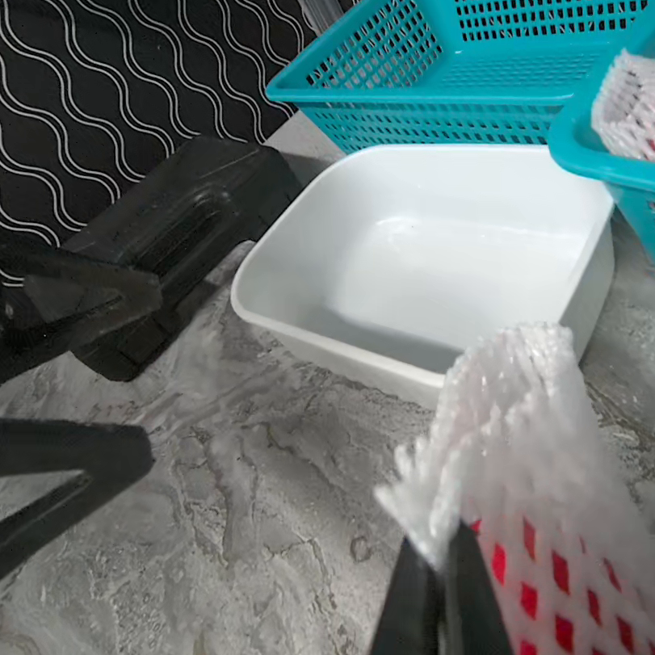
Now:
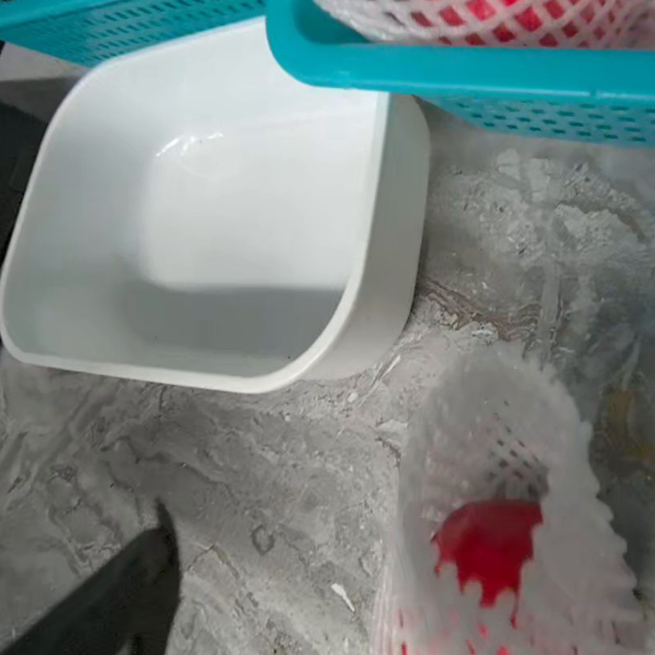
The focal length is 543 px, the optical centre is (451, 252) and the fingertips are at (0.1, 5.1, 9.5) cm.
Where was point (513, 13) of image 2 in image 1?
out of view
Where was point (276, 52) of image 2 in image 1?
[552, 147]
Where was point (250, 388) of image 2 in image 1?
[414, 384]
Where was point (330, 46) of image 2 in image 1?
[598, 152]
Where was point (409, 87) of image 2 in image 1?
out of view
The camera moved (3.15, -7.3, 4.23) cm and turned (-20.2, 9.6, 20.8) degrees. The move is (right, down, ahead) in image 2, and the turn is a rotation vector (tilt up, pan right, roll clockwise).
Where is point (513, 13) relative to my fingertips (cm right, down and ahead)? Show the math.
Match in image 1: out of view, so can't triangulate
Depth ≈ 16.6 cm
Right of the camera ≈ 1.9 cm
Down from the camera ≈ -6.8 cm
Offset = (right, down, depth) - fingertips = (1.9, -6.8, 16.6) - (0.1, 5.1, 9.5) = (1.8, -11.9, 7.1) cm
Between the fingers? no
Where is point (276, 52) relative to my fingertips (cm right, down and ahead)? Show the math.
Match in image 1: (552, 147)
Lens distortion: small
Corrected for the turn = (552, 147) rotated by (20.2, -9.6, -20.8) degrees = (381, -87)
Parallax in y = -87 - 52 = -139 px
Pixels from centre = -87 - 252 = -339 px
Depth = (focal length × move down - pixels from centre × move ahead) / parallax = (543 × (-7.3) - (-339) × 4.23) / (-139) = (-3963.9 - (-1433.97)) / (-139) = -2529.93 / (-139) = 18.2 cm
Right of the camera ≈ -5.9 cm
Down from the camera ≈ -6.2 cm
Offset = (right, down, depth) - fingertips = (-5.9, -6.2, 18.2) - (0.1, 5.1, 9.5) = (-6.0, -11.3, 8.7) cm
Between the fingers? no
